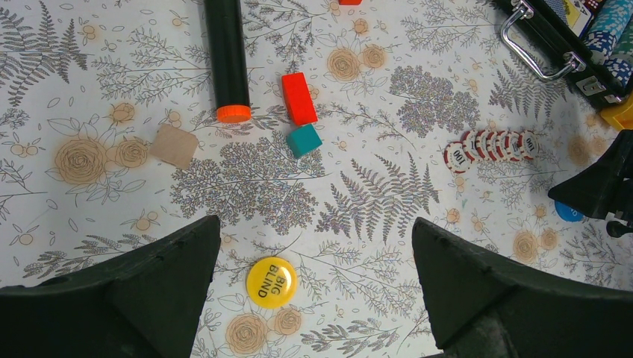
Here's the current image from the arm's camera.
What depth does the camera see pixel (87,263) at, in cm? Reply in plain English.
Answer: In camera coordinates, pixel (87,263) has a depth of 27.9 cm.
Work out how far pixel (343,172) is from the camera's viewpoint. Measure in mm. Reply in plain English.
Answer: Looking through the camera, pixel (343,172) is about 354 mm away.
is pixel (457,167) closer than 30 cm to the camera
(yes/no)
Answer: No.
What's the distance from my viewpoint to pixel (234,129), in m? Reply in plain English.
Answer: In camera coordinates, pixel (234,129) has a depth of 0.326 m.
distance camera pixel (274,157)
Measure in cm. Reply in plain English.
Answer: Looking through the camera, pixel (274,157) is about 33.4 cm away.
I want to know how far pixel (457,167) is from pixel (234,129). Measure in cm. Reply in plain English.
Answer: distance from pixel (457,167) to pixel (234,129) is roughly 26.7 cm
